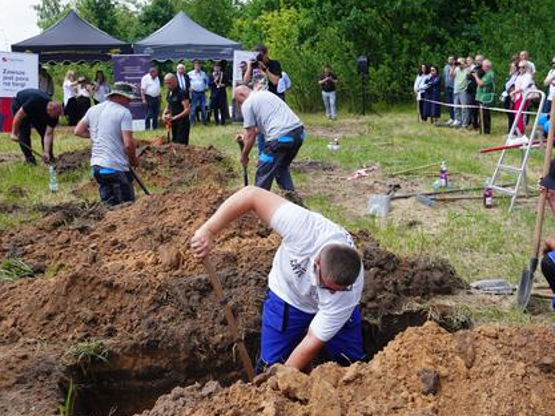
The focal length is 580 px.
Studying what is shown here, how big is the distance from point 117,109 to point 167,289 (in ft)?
8.73

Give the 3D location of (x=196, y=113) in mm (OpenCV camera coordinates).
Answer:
(-2424, -2861, 18000)

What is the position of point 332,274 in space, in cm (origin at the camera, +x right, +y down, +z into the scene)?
(28, 34, 296)

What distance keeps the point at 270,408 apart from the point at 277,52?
2102cm

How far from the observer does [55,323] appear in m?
4.51

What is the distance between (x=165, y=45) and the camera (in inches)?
714

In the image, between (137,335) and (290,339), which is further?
(137,335)

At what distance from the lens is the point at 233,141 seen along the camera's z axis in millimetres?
14065

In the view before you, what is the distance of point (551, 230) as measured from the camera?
6405 millimetres

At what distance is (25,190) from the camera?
9.40 m

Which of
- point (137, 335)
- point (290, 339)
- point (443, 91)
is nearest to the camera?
point (290, 339)

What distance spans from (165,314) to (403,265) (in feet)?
6.85

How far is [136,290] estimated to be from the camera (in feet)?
16.1

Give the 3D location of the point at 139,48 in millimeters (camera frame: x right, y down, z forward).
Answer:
(-4173, -4865, 18319)

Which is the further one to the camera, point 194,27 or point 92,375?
point 194,27

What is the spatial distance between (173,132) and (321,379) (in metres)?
10.9

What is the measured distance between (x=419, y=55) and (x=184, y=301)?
19.9 m

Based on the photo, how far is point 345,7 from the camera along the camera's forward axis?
77.4 ft

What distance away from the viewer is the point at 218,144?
45.1 feet

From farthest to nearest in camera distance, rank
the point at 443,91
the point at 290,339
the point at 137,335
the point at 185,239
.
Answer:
the point at 443,91
the point at 185,239
the point at 137,335
the point at 290,339

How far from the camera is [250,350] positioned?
4.60 metres

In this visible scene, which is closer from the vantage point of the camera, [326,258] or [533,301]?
[326,258]

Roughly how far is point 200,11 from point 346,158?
31.3m
